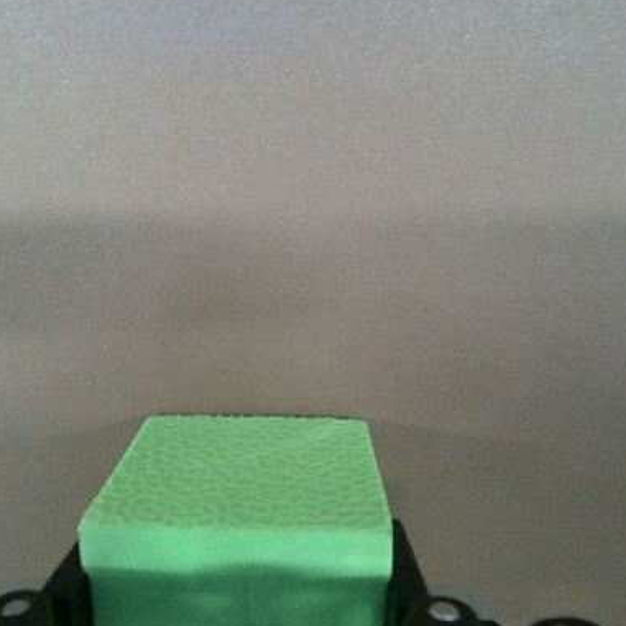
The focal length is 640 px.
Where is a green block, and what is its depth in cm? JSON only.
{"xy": [237, 533], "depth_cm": 12.3}
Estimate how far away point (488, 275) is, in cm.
16.2
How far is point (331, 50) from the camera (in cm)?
14.8
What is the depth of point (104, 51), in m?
0.149
